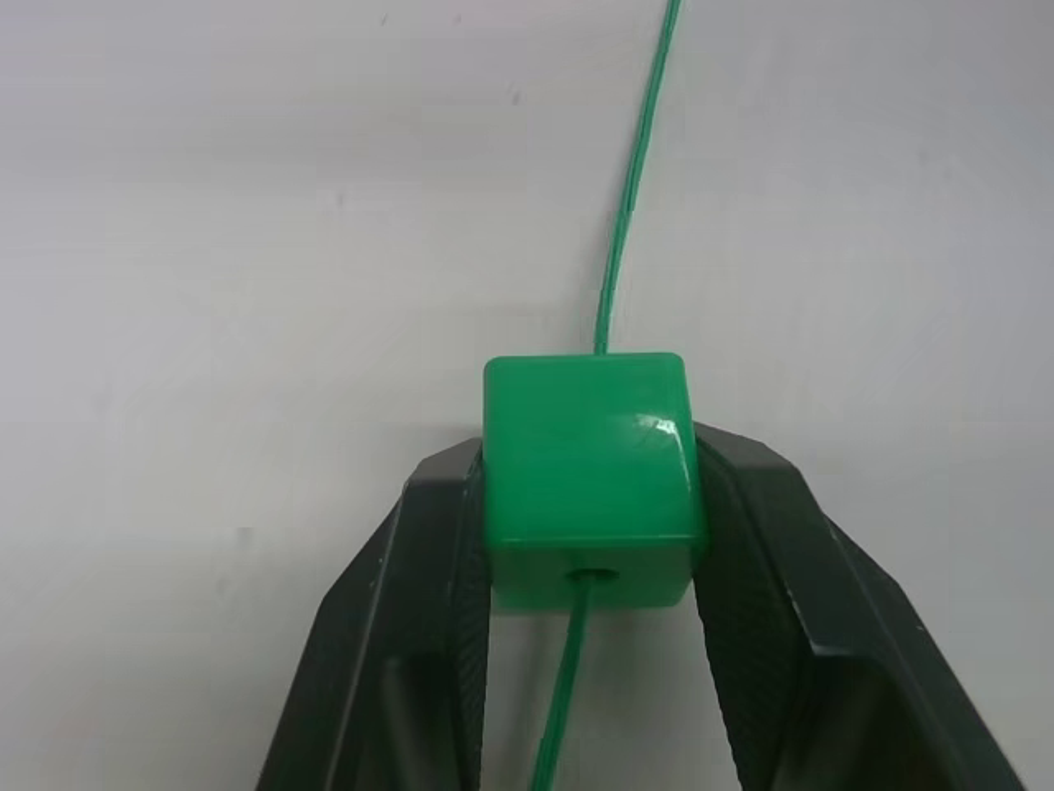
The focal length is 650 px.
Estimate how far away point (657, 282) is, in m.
0.12
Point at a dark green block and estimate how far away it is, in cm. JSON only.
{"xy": [585, 483], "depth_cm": 8.0}
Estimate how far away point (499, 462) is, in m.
0.08
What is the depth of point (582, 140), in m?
0.14
